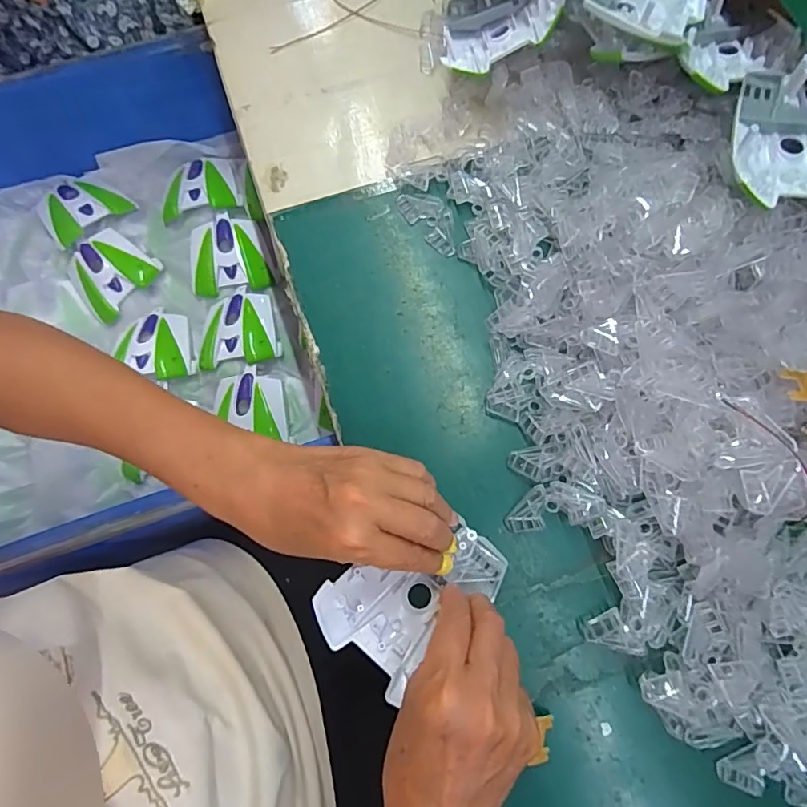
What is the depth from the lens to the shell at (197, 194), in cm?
62.6
